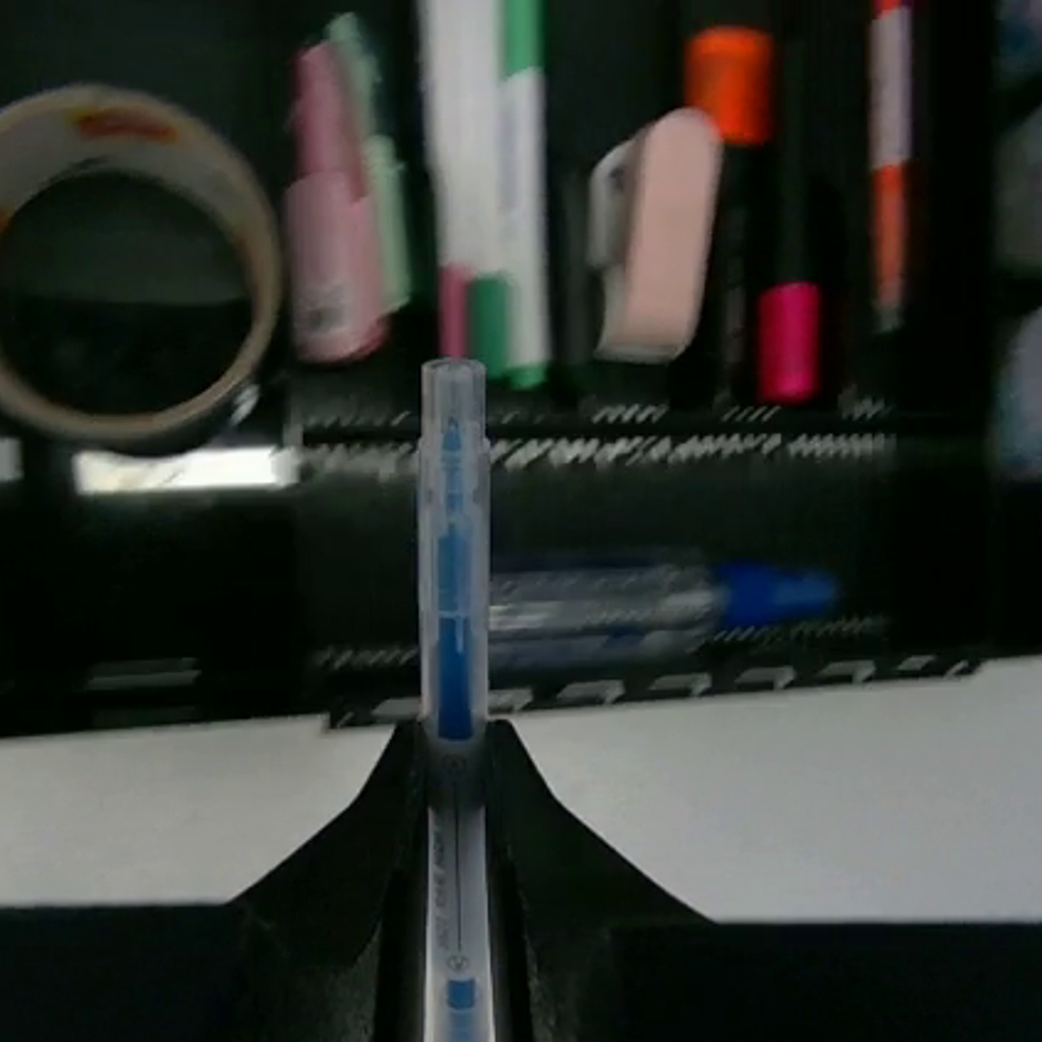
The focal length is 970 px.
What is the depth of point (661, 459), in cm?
30.9
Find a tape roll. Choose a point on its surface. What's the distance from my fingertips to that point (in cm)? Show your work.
Where the fingertips would meet: at (458, 723), depth ≈ 14.9 cm
Tape roll: at (62, 134), depth ≈ 24.0 cm
Ahead = object depth - fingertip depth = 24.0 - 14.9 = 9.1 cm
Right of the fingertips ≈ -10.0 cm
Down from the fingertips ≈ -13.6 cm
Total distance = sqrt(ahead^2 + right^2 + down^2) = sqrt(9.1^2 + (-10.0)^2 + (-13.6)^2) = 19.2 cm
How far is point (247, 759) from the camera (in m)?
0.296
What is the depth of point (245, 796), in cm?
29.7
